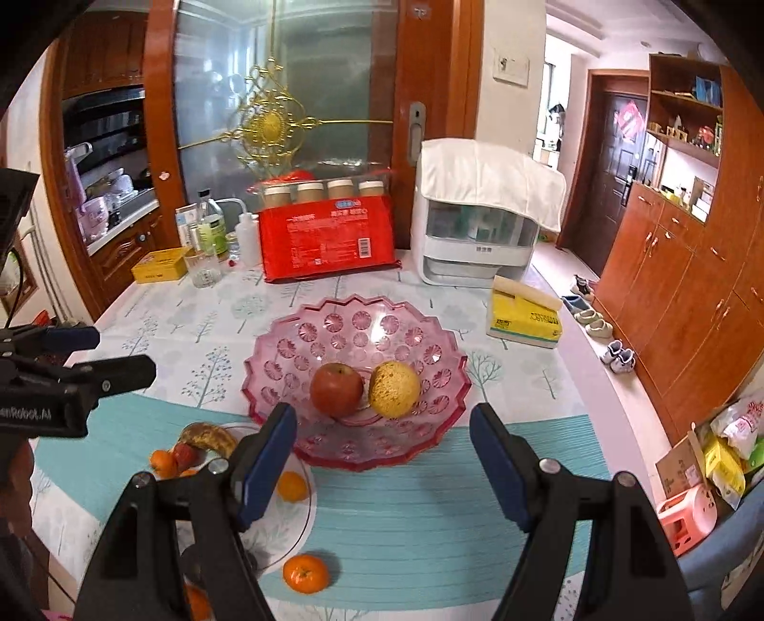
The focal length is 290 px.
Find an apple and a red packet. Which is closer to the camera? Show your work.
Apple: pixel (338, 384), depth ≈ 33.6 cm
Red packet: pixel (309, 240), depth ≈ 56.4 cm
Compare the depths: 33.6 < 56.4
Closer to the camera: apple
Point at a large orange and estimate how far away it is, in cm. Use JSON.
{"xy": [306, 572], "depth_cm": 18.9}
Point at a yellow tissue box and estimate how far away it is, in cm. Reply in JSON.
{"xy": [160, 266], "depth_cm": 59.0}
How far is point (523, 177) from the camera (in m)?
0.445
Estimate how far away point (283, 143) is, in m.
0.589
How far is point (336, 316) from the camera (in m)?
0.447
